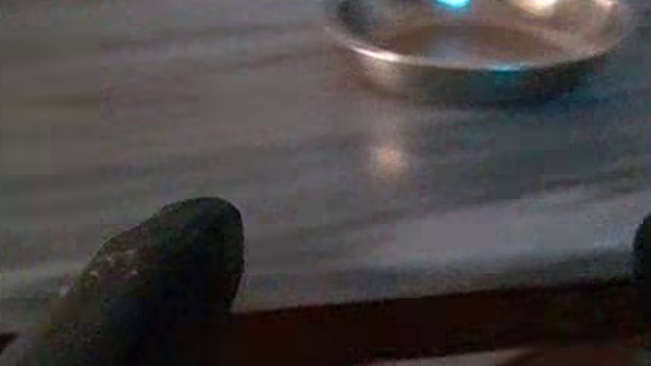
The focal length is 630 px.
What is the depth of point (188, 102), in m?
0.263
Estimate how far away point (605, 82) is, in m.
0.286
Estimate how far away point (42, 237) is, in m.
0.191
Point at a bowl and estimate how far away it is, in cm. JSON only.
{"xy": [475, 22], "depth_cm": 32.1}
